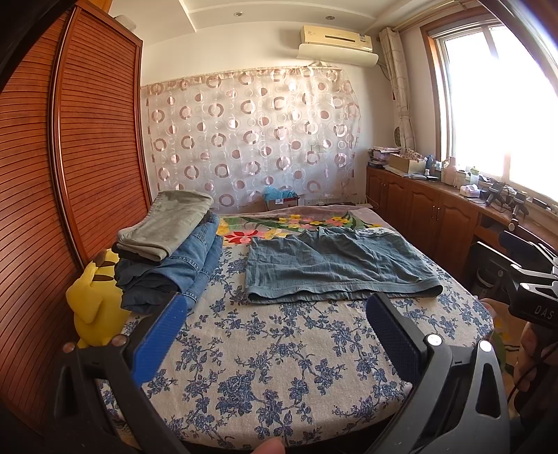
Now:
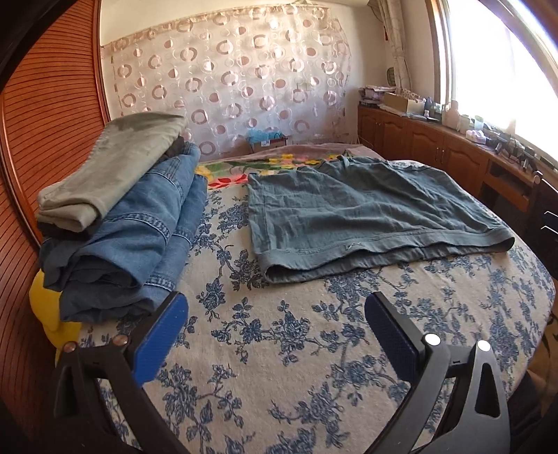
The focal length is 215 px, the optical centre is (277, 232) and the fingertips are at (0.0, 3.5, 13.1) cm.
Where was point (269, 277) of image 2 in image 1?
[250, 299]
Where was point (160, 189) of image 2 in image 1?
[196, 245]
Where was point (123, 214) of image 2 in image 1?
[176, 256]
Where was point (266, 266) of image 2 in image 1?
[248, 293]
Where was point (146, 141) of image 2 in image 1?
[188, 215]
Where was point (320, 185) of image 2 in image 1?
[296, 249]
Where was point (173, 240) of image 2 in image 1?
[200, 274]
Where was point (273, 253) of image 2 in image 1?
[254, 287]
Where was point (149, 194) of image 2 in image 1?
[190, 247]
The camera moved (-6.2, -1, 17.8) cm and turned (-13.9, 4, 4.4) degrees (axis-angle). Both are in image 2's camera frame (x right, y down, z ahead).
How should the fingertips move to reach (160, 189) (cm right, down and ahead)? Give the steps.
Same point in image 1: (196, 245)
Lens distortion: too large to triangulate
Depth by eye ≈ 20.5 cm
Right of the camera ≈ -12.6 cm
Down from the camera ≈ -4.6 cm
Offset = (right, down, depth) − fingertips = (-12.6, -4.6, 20.5) − (0.0, 3.5, 13.1) = (-12.6, -8.1, 7.4) cm
Between the fingers? no
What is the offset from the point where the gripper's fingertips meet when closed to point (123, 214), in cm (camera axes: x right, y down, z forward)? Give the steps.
Same point in image 1: (176, 256)
Lens distortion: too large to triangulate
Depth by eye ≈ 16.2 cm
Right of the camera ≈ -14.2 cm
Down from the camera ≈ -1.6 cm
Offset = (right, down, depth) − fingertips = (-14.2, -1.6, 16.2) − (0.0, 3.5, 13.1) = (-14.2, -5.1, 3.1) cm
Between the fingers? no
